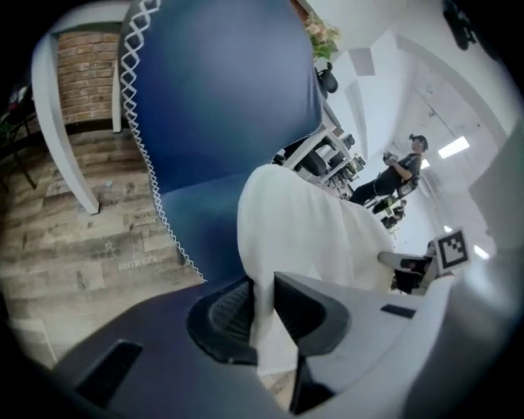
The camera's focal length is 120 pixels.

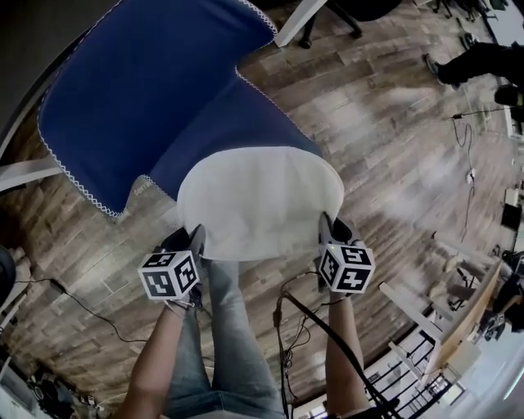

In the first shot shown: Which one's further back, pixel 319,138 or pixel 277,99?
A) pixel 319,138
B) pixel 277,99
A
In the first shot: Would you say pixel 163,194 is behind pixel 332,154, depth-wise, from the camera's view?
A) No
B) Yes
A
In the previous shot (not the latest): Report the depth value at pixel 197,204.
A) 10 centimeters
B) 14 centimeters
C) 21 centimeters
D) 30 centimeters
C
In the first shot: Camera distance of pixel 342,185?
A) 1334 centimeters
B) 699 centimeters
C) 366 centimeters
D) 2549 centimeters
C
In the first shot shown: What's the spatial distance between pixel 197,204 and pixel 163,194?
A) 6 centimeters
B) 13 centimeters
A
